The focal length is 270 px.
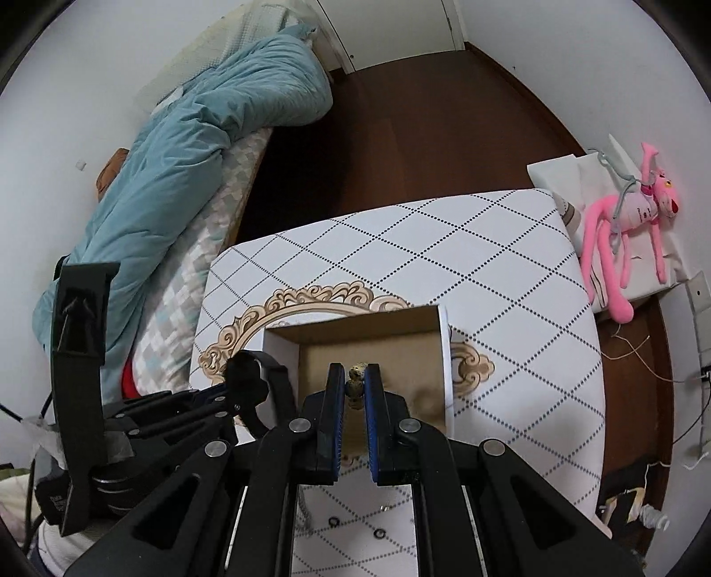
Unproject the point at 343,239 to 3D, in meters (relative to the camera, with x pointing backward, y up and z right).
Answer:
(-0.366, 0.084, -0.013)

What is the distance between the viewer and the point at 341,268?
0.351m

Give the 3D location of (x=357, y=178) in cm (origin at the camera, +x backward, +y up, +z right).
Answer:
(-104.0, 50.2, 1.8)

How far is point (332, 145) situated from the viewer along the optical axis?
119.0 centimetres

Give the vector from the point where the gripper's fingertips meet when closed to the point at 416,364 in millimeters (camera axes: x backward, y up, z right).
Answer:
(-142, -27, 63)

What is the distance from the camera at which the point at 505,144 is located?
85.2cm

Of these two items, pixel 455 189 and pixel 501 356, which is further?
pixel 455 189

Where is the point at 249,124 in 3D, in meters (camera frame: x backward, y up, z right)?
(-0.610, 0.498, -0.289)

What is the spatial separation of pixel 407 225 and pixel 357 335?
6.12 inches

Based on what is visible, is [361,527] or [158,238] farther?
[158,238]

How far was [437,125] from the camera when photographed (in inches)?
39.68

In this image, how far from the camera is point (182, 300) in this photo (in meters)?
0.445

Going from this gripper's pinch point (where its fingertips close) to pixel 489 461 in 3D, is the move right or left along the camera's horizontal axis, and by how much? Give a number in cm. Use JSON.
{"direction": "right", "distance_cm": 3.5}

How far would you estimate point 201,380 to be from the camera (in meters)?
0.377

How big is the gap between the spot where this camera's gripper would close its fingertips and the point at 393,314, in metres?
0.115

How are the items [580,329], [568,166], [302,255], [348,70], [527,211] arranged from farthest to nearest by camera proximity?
[348,70]
[568,166]
[302,255]
[527,211]
[580,329]

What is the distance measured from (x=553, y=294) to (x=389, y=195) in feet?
2.681

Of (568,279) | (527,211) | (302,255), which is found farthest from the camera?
(302,255)

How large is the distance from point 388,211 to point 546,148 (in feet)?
3.238

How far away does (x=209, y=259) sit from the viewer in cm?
49.2

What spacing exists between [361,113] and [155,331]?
4.617 feet

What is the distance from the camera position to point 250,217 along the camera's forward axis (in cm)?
120.3

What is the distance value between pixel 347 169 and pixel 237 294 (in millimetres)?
890

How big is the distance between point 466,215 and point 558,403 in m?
0.245

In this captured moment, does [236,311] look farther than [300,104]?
No

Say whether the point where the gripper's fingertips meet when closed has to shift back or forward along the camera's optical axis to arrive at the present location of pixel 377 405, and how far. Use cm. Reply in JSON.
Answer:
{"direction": "back", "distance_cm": 3.9}

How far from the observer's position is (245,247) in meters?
0.441
